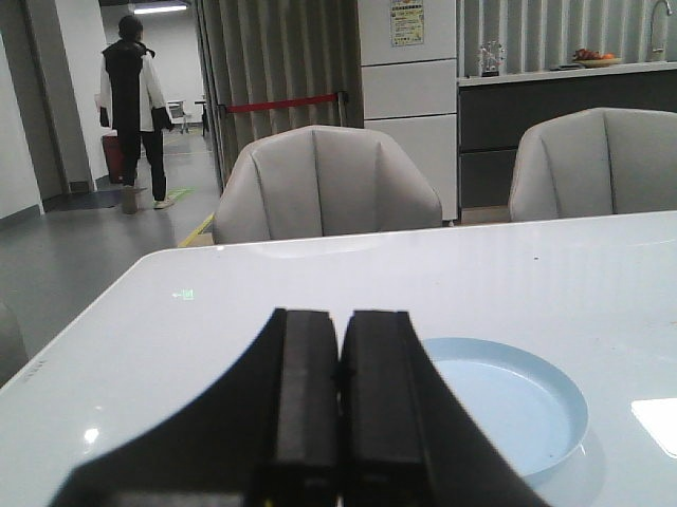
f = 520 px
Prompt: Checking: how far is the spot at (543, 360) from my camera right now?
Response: 46.2 cm.

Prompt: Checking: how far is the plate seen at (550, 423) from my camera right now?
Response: 40.9 cm.

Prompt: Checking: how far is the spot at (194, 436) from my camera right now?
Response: 7.2 cm.

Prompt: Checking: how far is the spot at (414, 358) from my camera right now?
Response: 9.7 cm.

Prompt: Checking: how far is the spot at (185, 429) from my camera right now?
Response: 7.4 cm.

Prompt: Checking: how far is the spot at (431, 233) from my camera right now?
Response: 90.3 cm.

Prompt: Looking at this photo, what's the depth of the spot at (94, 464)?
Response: 6.6 cm.

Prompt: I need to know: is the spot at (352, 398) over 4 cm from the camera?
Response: Yep.

